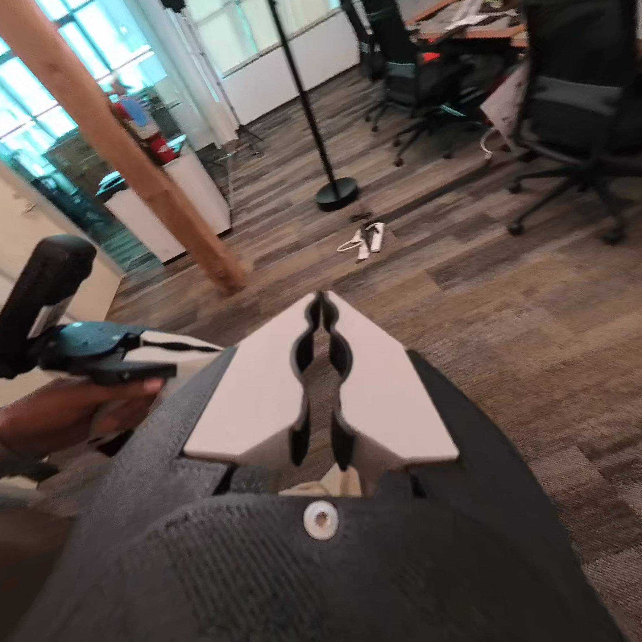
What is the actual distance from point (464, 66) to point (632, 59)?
1.40 meters

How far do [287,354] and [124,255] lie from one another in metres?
4.29

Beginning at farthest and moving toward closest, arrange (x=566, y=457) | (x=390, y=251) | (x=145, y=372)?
1. (x=390, y=251)
2. (x=566, y=457)
3. (x=145, y=372)

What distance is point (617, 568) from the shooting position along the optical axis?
2.465ft

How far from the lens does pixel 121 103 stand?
1.36 m

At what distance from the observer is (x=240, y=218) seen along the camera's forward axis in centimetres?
299.7

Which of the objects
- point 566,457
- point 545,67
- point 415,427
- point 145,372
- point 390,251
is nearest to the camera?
point 415,427

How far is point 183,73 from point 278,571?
6.31 m

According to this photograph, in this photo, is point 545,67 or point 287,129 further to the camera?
point 287,129

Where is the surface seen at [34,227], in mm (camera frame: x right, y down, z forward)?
(-2356, -764, 2419)

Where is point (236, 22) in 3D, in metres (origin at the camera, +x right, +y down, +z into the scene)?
(-1.283, -4.570, 4.451)

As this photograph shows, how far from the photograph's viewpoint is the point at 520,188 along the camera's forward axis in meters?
1.72

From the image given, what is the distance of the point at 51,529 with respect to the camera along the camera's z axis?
0.27m

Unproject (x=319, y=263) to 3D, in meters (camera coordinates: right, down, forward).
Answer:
(-0.005, -0.397, 2.032)

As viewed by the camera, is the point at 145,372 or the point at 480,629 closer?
the point at 480,629

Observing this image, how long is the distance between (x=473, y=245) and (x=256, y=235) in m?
1.80

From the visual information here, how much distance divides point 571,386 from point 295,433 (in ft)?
4.38

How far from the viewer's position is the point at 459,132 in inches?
95.66

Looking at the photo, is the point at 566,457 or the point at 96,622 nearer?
the point at 96,622

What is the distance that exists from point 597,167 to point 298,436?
1.97m

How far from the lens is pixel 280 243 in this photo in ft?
7.86

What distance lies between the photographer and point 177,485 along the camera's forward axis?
0.06 meters

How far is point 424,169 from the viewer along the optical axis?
2.29 metres
